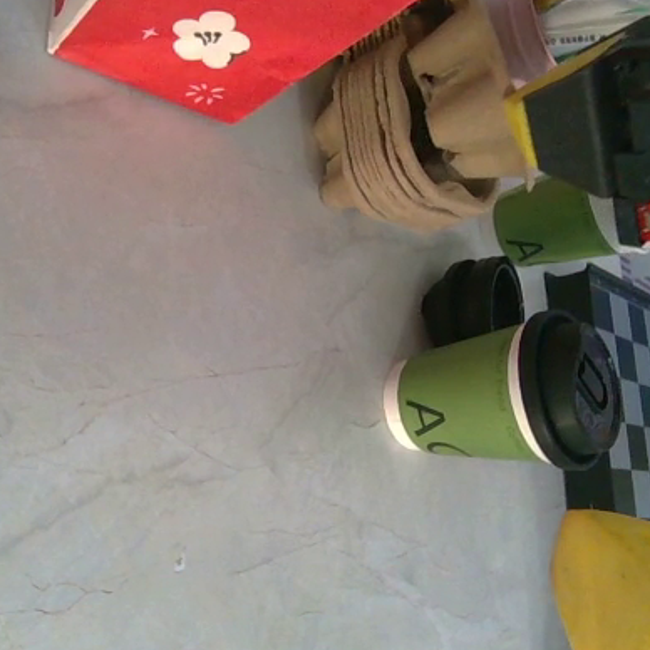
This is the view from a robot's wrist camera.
**Suppose the black lid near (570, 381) is slid to the left in the camera's view while the gripper stays still. Relative to the gripper, is the black lid moving away from it or toward it?**
toward it

**Counting pixel columns from the left edge, does the black lid come before the middle column?**
no

